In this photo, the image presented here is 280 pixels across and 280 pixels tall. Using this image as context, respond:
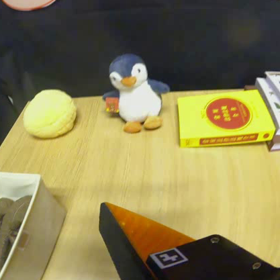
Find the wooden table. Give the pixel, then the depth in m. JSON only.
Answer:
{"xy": [195, 191], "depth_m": 0.486}

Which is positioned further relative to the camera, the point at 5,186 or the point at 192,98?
the point at 192,98

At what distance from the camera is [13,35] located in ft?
2.255

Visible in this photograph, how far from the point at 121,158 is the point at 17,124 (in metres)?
0.402

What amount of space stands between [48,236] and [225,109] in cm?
55.3

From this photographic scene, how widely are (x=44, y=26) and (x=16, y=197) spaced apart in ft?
2.258

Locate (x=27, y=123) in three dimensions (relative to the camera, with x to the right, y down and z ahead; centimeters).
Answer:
(-32.8, -5.5, 58.2)

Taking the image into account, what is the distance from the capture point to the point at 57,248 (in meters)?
0.396

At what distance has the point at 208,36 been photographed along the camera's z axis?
64.3 cm

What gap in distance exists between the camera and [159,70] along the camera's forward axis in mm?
775

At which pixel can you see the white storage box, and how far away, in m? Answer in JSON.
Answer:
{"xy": [35, 219], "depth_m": 0.308}

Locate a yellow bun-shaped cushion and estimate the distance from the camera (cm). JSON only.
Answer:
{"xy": [49, 113], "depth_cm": 57.8}

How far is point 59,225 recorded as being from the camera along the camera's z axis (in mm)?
418

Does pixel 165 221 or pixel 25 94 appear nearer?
pixel 165 221

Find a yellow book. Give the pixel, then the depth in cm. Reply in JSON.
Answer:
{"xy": [226, 119], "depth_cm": 56.5}

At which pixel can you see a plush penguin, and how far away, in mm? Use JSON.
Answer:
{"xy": [135, 94], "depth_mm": 583}

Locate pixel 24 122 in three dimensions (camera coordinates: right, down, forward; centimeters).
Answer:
(-34.0, -6.0, 58.6)

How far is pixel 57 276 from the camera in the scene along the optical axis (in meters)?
0.347

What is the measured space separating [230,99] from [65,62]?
632mm

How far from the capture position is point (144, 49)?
71.3 centimetres

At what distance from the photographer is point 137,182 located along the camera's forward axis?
20.15 inches
